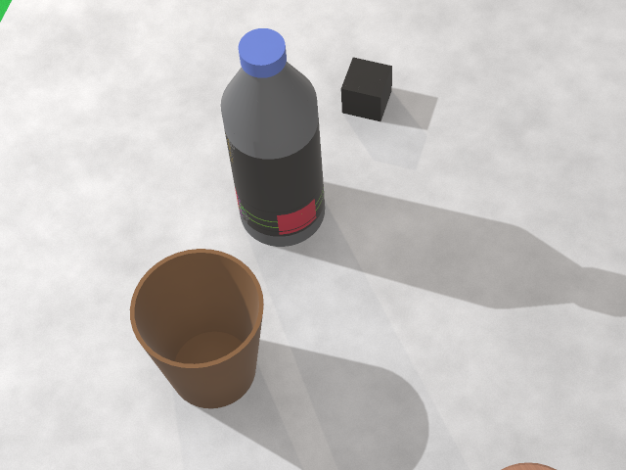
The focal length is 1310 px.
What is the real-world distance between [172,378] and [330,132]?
0.868 ft

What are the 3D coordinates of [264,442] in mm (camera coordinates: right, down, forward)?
(-33, 143, 904)

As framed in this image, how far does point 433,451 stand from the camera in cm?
89.5

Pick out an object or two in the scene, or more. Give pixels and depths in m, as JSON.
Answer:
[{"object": "bottle", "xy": [274, 143], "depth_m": 0.867}, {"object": "block", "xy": [367, 89], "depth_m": 1.014}, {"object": "cup", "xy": [201, 324], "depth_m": 0.936}]

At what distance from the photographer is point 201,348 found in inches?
36.95

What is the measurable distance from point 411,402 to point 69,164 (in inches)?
13.10

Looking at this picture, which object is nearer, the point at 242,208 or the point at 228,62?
the point at 242,208

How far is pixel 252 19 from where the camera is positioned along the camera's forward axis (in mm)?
1097

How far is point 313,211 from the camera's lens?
3.158 feet

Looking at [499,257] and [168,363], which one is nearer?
[168,363]

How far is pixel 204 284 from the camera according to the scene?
901 mm

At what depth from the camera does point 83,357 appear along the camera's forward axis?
94.4cm

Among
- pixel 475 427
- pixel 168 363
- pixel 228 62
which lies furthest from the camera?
pixel 228 62

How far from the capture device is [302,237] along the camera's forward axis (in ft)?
3.213

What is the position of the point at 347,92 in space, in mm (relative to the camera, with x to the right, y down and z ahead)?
(27, -111, 1017)

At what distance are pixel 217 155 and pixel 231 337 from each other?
162 millimetres

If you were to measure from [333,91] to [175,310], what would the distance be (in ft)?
0.813

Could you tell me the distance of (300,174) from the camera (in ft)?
2.984
